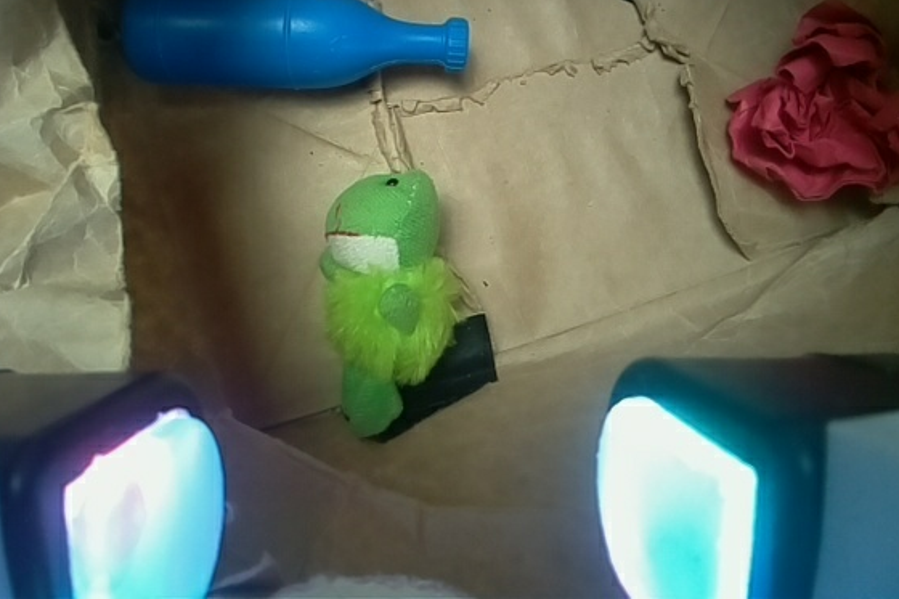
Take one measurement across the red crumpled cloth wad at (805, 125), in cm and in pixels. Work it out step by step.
True size ≈ 5.3 cm
Edge pixels: (737, 165), (894, 74)
Size in pixels = √((894 - 737)² + (165 - 74)²) = 181 px
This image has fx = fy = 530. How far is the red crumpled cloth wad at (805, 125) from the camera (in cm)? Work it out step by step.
Depth = focal length × true size / size in pixels = 530 × 5.3 / 181 = 15.5 cm
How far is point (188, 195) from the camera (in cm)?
19.4
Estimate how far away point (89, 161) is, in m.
0.09
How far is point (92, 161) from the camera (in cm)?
9.4
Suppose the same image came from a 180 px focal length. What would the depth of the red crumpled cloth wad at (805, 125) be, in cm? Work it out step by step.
Depth = focal length × true size / size in pixels = 180 × 5.3 / 181 = 5.3 cm
